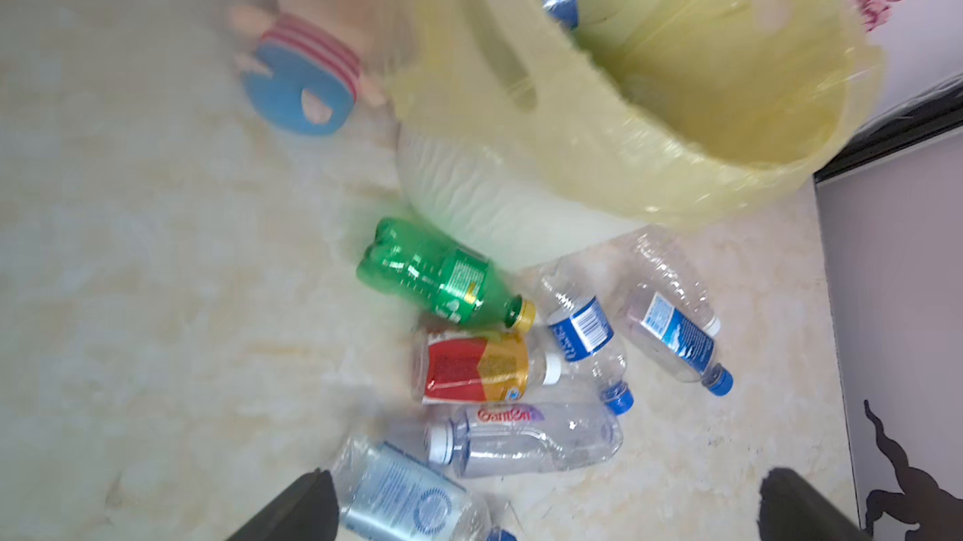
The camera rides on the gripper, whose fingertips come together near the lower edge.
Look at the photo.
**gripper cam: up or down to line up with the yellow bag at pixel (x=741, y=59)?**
up

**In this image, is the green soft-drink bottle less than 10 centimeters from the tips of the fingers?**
no

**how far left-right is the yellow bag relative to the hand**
right 16.2 centimeters

